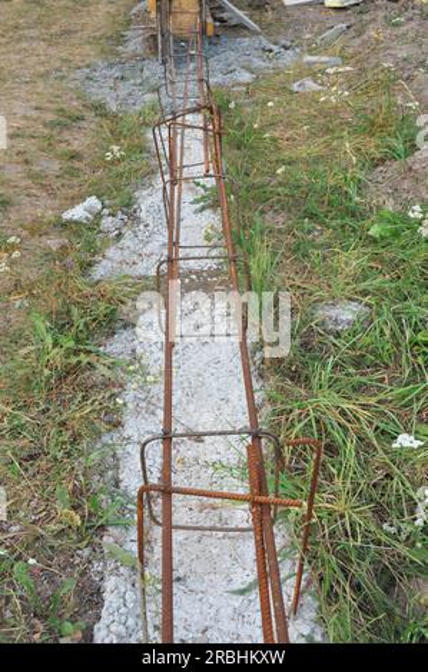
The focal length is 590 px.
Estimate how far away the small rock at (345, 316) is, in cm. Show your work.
Endpoints: (313, 319), (371, 311)
Actual span ≈ 29.3 cm
Span in pixels = sqrt((371 - 313)^2 + (319 - 311)^2) = 59 px
Distance from the camera = focal length * actual span / span in pixels = 590 * 29.3 / 59 = 293.0 cm
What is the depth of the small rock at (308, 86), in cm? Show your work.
Endpoints: (291, 88), (321, 86)
Actual span ≈ 27.9 cm
Span in pixels = sqrt((321 - 291)^2 + (88 - 86)^2) = 30 px
Distance from the camera = focal length * actual span / span in pixels = 590 * 27.9 / 30 = 548.7 cm
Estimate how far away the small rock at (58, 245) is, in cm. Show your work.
Endpoints: (45, 244), (68, 244)
Actual span ≈ 15.2 cm
Span in pixels = 68 - 45 = 23 px
Distance from the camera = focal length * actual span / span in pixels = 590 * 15.2 / 23 = 389.9 cm
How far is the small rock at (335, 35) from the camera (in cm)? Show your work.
Endpoints: (317, 45), (350, 23)
Actual span ≈ 44.7 cm
Span in pixels = sqrt((350 - 317)^2 + (45 - 23)^2) = 40 px
Distance from the camera = focal length * actual span / span in pixels = 590 * 44.7 / 40 = 659.3 cm
